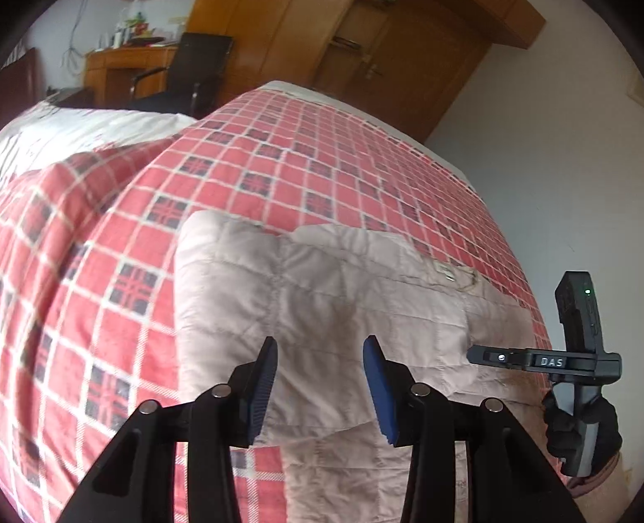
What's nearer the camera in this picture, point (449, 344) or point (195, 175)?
point (449, 344)

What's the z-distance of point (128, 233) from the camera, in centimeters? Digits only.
20.8

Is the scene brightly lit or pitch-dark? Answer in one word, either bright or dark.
Bright

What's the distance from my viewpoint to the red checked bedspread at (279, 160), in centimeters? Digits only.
39.3

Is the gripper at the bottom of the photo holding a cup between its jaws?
No, there is no cup between the gripper's jaws.

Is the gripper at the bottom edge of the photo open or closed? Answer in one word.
Open

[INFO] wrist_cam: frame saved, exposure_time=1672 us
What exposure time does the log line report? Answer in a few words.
1672 us

